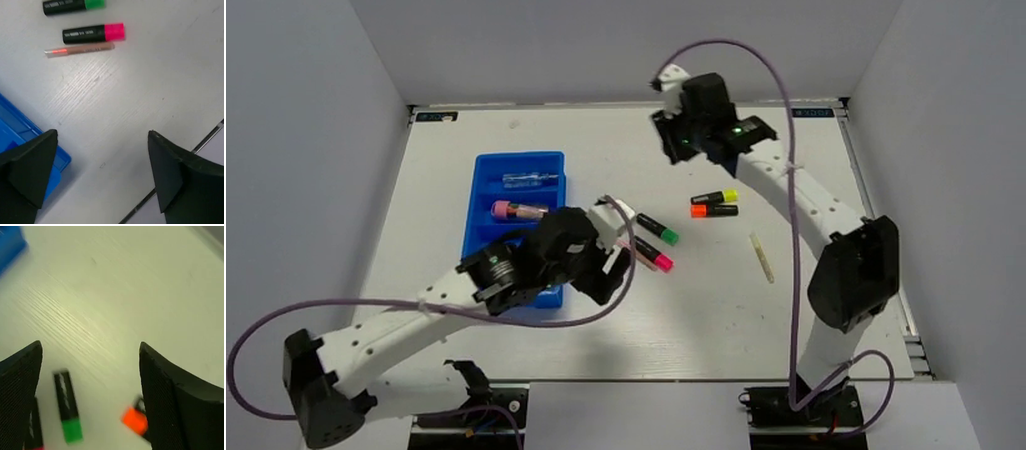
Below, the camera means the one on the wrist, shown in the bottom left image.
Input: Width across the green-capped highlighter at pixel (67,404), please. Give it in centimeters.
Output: about 2.7cm
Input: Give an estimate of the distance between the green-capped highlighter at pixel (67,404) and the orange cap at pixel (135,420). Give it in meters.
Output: about 0.106m
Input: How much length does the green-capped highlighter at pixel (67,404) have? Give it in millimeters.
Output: about 105mm
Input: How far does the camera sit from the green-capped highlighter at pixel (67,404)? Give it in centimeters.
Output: about 34.4cm
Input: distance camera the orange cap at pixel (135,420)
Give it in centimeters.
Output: about 35.8cm
